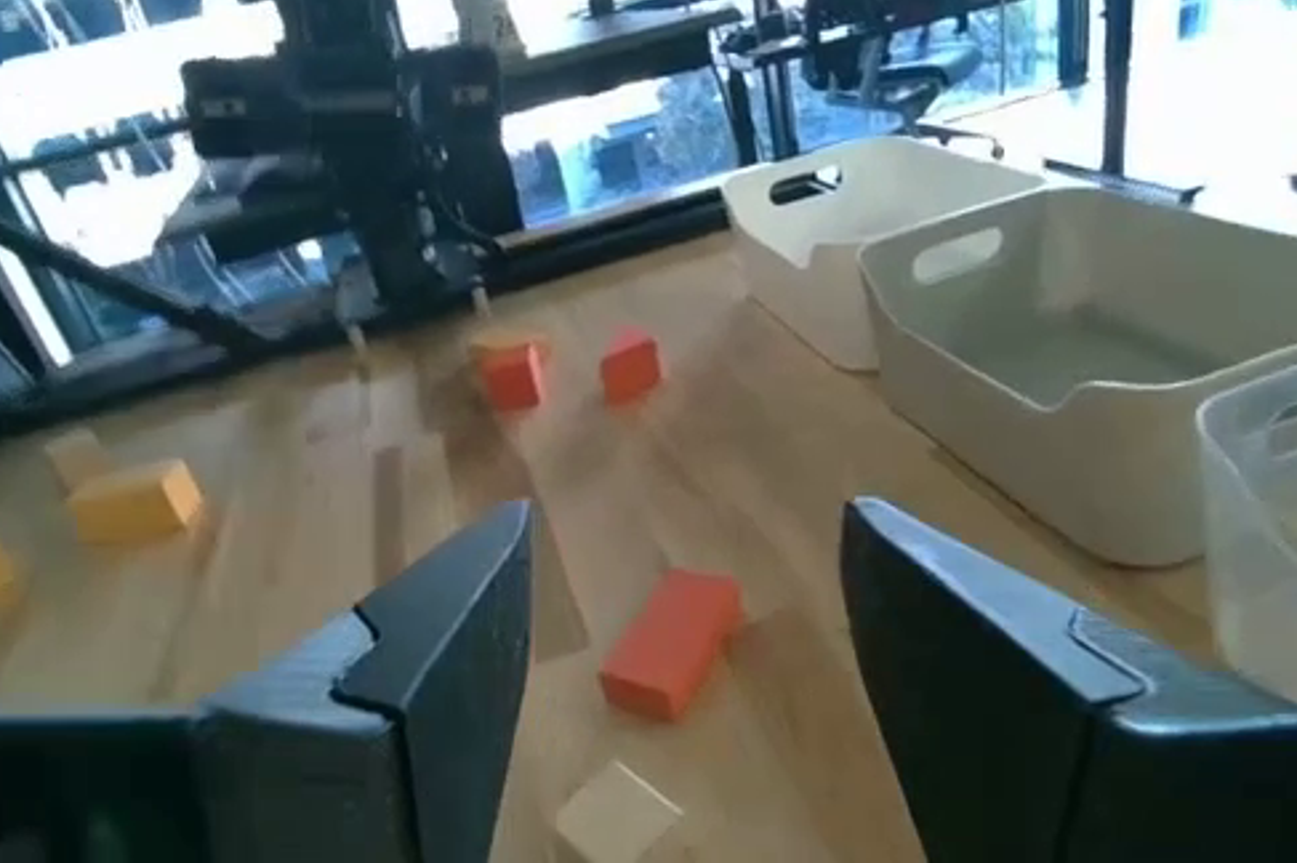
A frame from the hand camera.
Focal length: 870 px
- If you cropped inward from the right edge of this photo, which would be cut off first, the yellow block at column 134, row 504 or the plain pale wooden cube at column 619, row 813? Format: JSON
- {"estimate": "the plain pale wooden cube"}
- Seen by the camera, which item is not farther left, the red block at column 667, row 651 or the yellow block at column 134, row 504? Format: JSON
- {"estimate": "the red block"}
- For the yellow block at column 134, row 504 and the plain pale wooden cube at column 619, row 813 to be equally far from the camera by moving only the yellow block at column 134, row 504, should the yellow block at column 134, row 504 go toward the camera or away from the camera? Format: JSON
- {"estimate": "toward the camera"}
